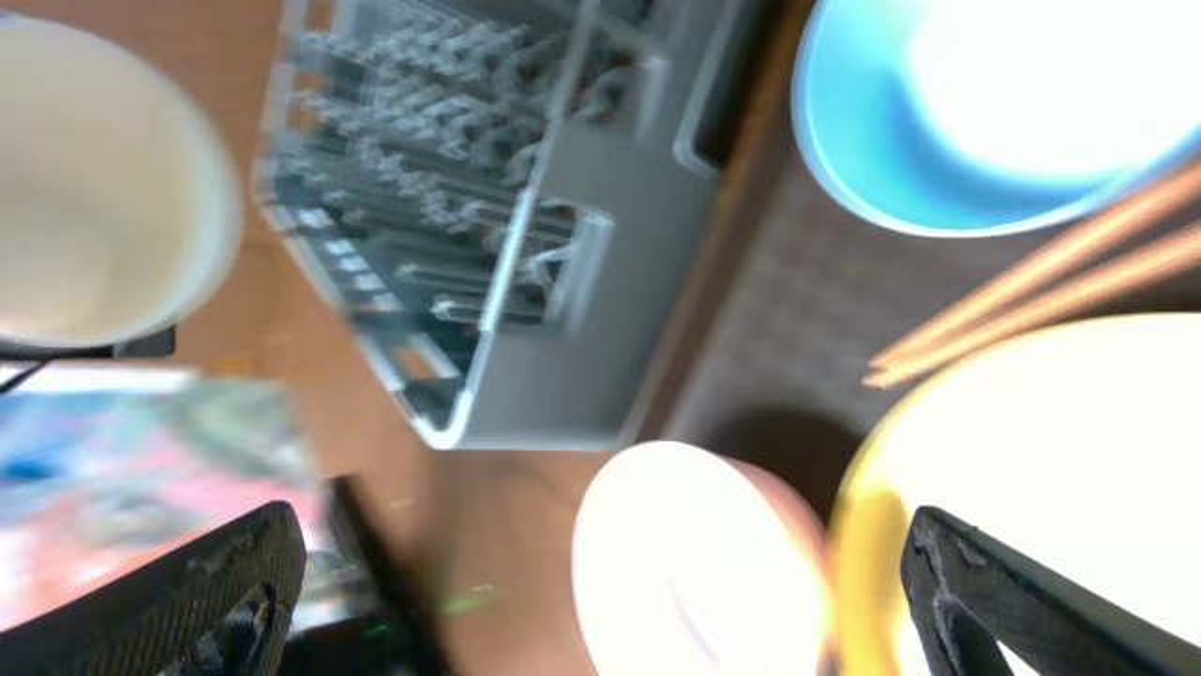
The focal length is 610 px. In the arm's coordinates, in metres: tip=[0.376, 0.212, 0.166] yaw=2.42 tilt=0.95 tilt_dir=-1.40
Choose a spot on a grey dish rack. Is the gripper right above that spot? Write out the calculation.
Grey dish rack: at (485, 175)
Going straight down, the gripper lands at: (954, 475)
Offset right in the image ≈ -0.295 m
Offset up in the image ≈ 0.185 m
Image right, in the arm's axes = (cos(yaw), sin(yaw)) = (cos(2.42), sin(2.42)) = (-0.751, 0.661)
Image up, in the arm's axes = (-sin(yaw), cos(yaw)) = (-0.661, -0.751)
Move = offset right * image right + offset up * image up = -0.295 * (-0.751, 0.661) + 0.185 * (-0.661, -0.751) = (0.099, -0.334) m
Target = tip + move = (0.376, 0.212) + (0.099, -0.334) = (0.475, -0.122) m
Length of the move = sqrt(0.099^2 + (-0.334)^2) = 0.348 m
Lined up (within 0.02 m)? 0.348 >= 0.02, so no
